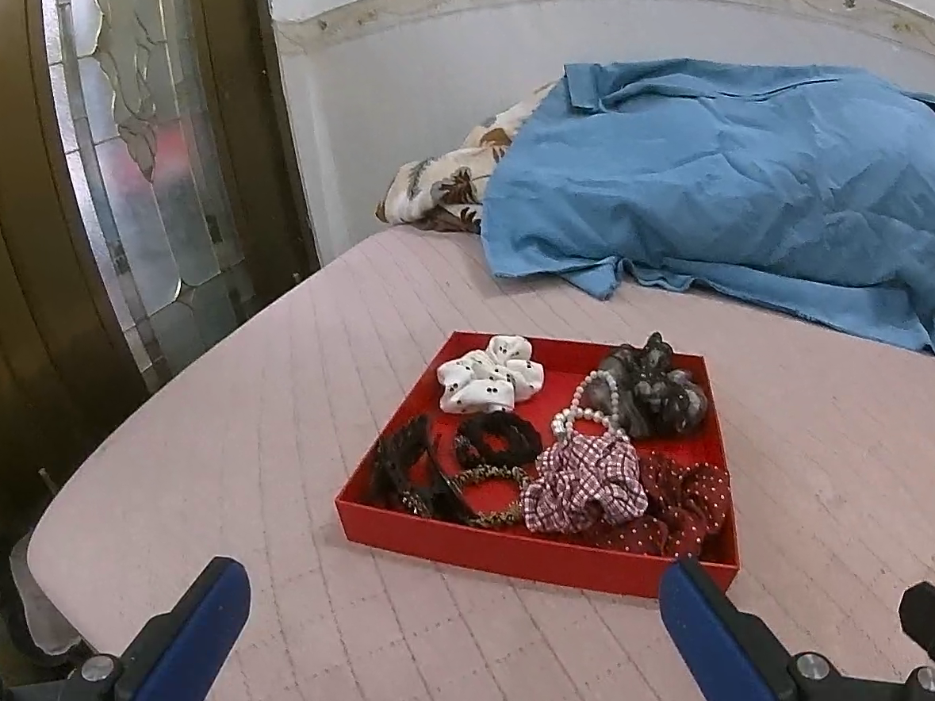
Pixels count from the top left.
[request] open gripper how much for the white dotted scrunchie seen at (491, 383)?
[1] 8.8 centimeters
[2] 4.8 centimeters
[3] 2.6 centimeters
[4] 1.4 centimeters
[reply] [1] 8.8 centimeters
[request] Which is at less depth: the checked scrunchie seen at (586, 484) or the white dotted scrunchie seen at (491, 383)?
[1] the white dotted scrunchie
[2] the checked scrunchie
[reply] [2] the checked scrunchie
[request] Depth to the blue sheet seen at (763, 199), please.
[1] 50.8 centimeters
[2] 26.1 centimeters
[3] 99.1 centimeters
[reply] [1] 50.8 centimeters
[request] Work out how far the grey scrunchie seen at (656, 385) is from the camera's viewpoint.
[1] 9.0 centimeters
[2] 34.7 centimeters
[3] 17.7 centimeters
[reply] [2] 34.7 centimeters
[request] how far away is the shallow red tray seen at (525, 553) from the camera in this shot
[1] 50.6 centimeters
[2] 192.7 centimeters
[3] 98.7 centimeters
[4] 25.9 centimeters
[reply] [4] 25.9 centimeters
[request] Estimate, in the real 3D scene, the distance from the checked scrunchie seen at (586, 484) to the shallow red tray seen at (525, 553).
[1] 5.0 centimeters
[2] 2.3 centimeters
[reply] [1] 5.0 centimeters
